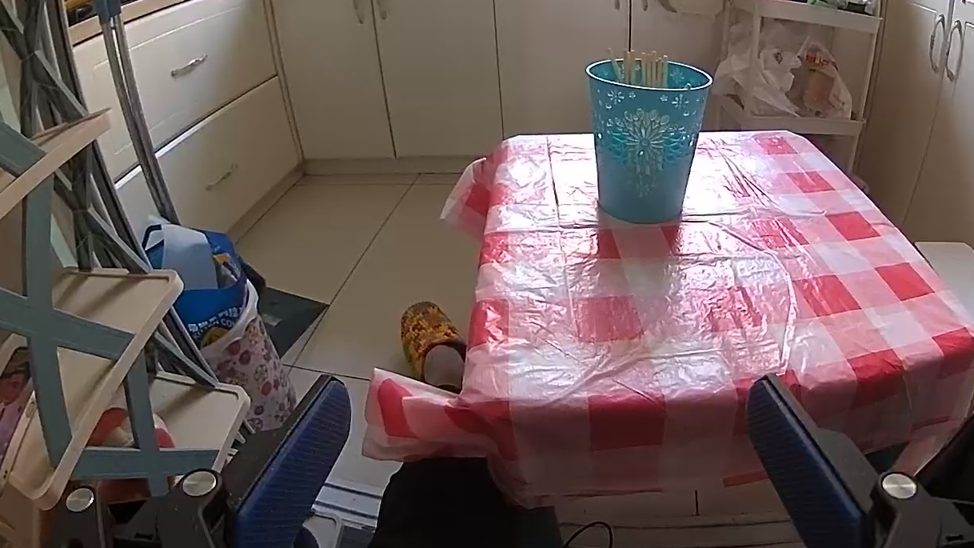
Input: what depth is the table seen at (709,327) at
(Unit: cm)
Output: 40.1 cm
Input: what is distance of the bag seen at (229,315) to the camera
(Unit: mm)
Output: 646 mm
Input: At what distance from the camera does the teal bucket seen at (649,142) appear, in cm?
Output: 48.3 cm
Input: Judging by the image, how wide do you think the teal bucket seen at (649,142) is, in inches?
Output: 4.5 in
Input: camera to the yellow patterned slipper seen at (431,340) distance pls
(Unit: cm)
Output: 86.4 cm
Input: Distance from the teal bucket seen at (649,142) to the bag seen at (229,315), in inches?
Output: 25.7 in
